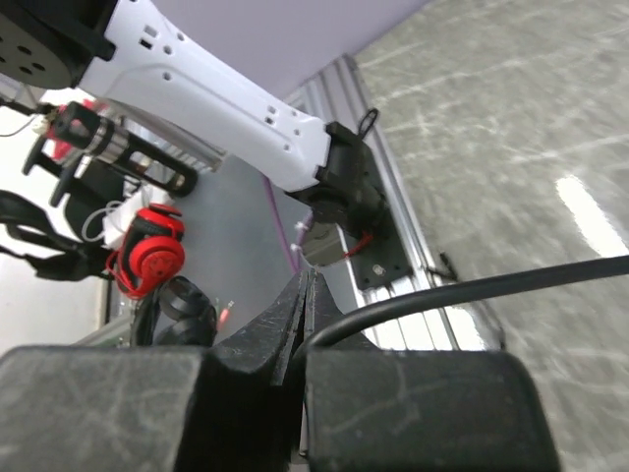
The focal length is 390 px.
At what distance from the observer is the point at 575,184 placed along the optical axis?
0.377 m

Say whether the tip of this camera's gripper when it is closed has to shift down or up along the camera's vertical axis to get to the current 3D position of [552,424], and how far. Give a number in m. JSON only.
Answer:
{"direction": "down", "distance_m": 0.143}

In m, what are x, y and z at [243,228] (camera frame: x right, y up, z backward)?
(-0.127, 0.009, -0.628)

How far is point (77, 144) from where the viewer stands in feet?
1.932

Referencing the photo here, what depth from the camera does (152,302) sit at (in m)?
0.626

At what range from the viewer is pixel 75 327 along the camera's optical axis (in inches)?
80.07

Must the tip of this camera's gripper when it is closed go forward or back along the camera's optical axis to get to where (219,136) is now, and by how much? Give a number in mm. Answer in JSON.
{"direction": "forward", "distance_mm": 168}

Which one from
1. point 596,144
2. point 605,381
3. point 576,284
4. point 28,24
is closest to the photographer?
point 28,24

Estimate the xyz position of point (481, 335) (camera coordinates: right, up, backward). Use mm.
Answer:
(157, -100, -379)

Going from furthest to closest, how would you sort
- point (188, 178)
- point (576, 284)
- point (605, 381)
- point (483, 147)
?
point (188, 178), point (483, 147), point (576, 284), point (605, 381)

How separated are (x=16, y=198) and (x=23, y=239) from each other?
0.246 m

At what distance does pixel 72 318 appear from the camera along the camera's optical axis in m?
2.036

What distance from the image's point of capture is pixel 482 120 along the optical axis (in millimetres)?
458

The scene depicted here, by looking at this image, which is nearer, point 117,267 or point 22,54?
point 22,54

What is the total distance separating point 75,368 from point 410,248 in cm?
43.5

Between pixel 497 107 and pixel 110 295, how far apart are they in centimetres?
220.1

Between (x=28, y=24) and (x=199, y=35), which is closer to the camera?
(x=28, y=24)

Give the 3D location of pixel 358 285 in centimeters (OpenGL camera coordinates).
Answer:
(4.4, -6.2, -46.5)

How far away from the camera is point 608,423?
0.305 m

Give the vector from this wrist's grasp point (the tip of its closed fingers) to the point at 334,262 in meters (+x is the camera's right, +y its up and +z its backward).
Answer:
(0.022, -0.018, -0.352)

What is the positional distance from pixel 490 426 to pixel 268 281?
53.8 cm

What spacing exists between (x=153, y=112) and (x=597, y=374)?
414mm

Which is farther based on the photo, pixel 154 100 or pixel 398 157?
pixel 398 157

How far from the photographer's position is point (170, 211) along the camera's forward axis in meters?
0.686

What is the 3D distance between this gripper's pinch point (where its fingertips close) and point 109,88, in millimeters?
216

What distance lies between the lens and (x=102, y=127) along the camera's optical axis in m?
0.600

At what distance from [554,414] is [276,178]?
320 mm
